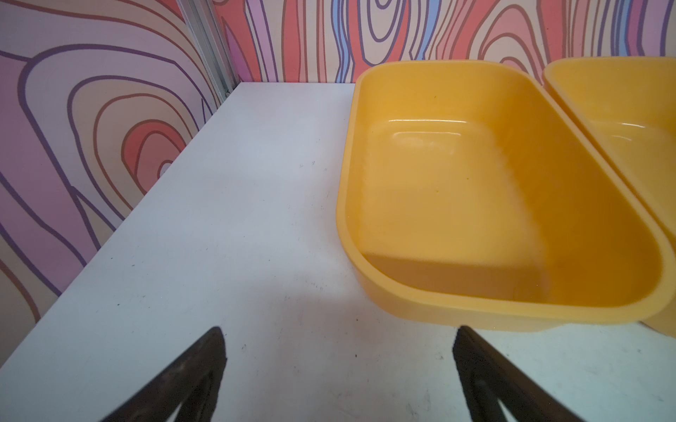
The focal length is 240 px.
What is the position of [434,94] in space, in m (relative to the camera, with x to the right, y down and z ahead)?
(0.107, -0.121, 0.270)

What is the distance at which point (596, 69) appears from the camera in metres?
0.238

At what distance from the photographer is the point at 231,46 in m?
0.408

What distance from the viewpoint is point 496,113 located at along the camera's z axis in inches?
9.90

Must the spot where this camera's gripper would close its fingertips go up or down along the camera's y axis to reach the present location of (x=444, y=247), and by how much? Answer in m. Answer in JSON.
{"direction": "up", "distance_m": 0.021}

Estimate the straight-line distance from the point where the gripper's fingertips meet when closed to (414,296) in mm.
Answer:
38

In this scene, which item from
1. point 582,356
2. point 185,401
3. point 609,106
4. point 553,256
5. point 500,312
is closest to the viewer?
point 185,401

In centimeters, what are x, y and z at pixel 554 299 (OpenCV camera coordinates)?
(14.1, 5.7, 15.5)

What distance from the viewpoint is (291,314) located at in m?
0.168

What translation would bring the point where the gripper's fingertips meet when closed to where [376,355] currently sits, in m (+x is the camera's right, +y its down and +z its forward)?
(0.024, 0.037, 0.056)

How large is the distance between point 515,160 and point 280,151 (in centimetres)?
24.4

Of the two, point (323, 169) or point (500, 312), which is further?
point (323, 169)

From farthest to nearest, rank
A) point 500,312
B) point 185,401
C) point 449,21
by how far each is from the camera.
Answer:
point 449,21 → point 500,312 → point 185,401

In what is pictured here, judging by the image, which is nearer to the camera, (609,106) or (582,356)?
(582,356)

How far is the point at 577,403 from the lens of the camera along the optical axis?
0.130m

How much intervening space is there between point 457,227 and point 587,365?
4.12 inches

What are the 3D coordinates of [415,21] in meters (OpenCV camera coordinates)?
(0.110, -0.254, 0.345)

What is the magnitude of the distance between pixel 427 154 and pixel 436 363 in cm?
18.6

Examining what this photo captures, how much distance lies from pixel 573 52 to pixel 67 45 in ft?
2.017

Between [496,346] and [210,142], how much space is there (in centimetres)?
34.6

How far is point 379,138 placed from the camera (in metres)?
0.279

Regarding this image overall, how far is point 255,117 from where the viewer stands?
1.099 ft

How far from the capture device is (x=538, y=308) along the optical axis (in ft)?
0.322

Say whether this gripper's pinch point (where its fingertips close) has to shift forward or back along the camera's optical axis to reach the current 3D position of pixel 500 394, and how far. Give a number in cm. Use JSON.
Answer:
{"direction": "back", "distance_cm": 2.5}

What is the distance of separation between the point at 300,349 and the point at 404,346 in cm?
6.7

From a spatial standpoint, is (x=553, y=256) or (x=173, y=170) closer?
(x=553, y=256)

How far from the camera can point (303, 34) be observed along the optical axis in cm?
37.9
